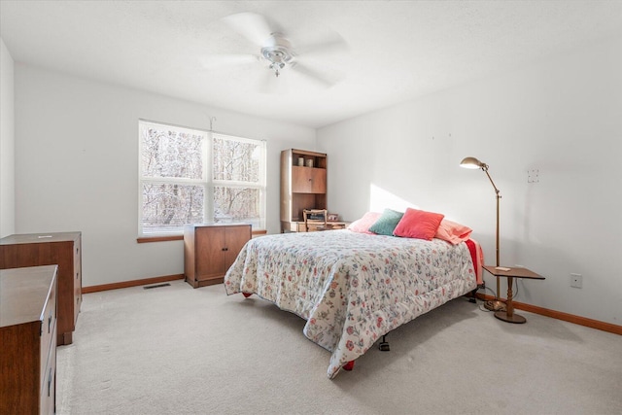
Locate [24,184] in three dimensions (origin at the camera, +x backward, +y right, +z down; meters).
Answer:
(-2.99, -2.98, -0.24)

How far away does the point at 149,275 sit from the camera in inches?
147

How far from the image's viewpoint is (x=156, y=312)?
2.75m

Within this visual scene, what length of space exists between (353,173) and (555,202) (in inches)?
104

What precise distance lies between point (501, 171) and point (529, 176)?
0.25 m

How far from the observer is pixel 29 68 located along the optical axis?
302 centimetres

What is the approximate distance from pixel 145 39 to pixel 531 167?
3.81 m

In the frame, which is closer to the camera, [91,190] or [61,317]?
[61,317]

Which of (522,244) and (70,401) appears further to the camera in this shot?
(522,244)

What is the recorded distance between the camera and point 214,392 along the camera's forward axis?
1605 millimetres

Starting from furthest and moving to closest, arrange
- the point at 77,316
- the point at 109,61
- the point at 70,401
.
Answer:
the point at 109,61, the point at 77,316, the point at 70,401

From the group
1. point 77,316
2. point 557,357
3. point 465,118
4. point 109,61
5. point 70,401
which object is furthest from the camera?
point 465,118

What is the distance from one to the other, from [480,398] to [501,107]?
2.86m

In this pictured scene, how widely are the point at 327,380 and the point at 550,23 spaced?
3.09 metres

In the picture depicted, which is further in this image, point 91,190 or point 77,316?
point 91,190

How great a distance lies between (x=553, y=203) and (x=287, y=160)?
11.4 feet

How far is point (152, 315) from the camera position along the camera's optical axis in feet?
8.79

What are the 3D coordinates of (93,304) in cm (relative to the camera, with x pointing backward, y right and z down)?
(-293, -222, 99)

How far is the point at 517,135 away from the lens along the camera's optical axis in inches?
117

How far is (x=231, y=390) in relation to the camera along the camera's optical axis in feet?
5.33

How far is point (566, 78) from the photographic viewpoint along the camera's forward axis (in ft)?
8.84

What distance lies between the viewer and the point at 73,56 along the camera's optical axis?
9.20 feet

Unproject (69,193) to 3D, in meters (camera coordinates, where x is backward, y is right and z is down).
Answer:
(-3.22, -2.71, -0.15)
